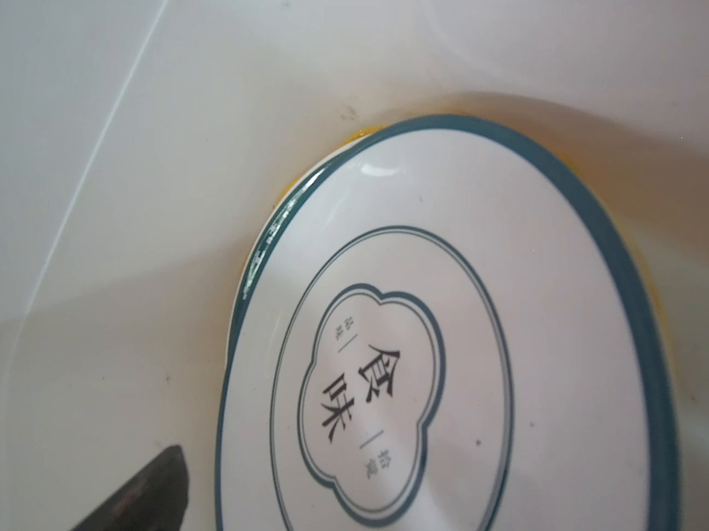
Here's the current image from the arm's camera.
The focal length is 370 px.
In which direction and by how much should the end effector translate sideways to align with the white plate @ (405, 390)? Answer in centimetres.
1.4 cm to the right

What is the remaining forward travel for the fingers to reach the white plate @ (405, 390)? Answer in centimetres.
2.7 cm

